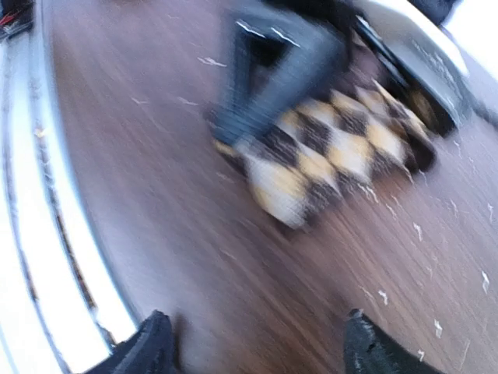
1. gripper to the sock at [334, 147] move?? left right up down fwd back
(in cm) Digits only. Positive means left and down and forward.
-4.8, -4.6, 8.7
